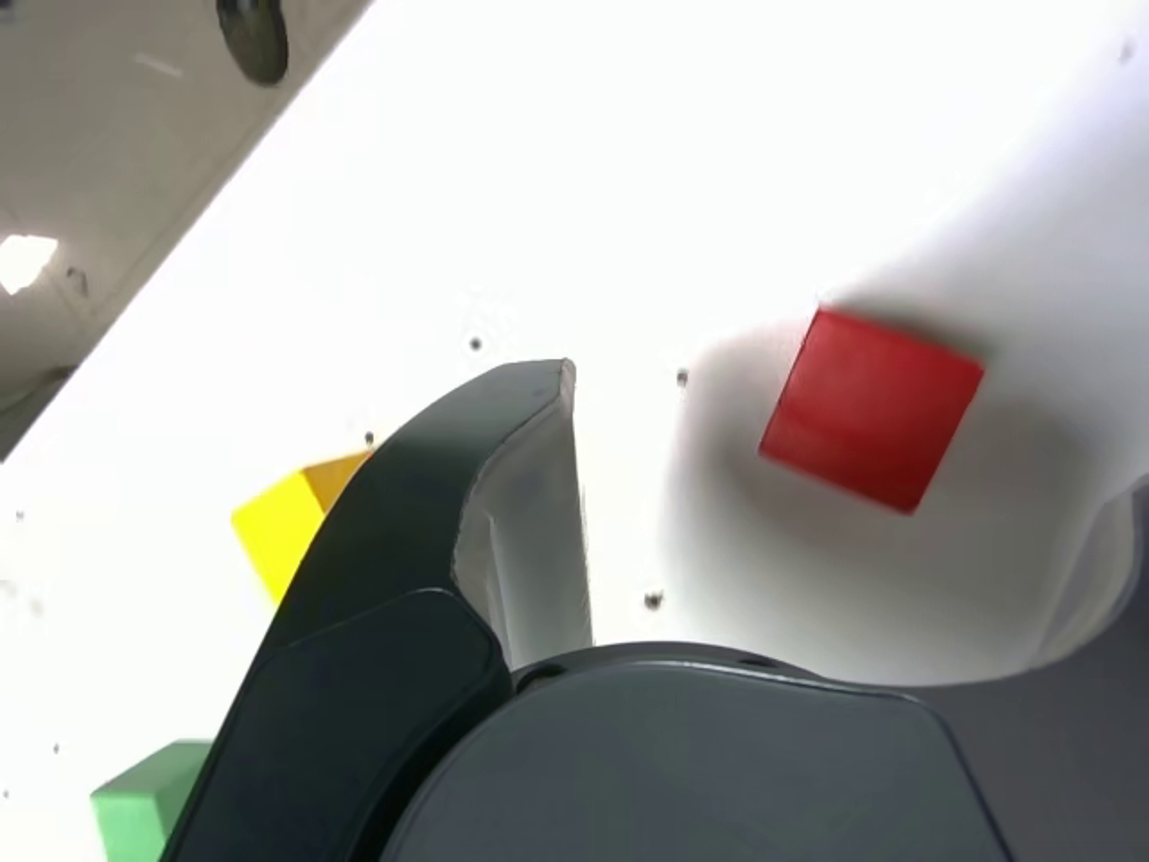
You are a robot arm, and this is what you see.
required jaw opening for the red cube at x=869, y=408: 4 centimetres
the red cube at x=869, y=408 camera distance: 18 centimetres
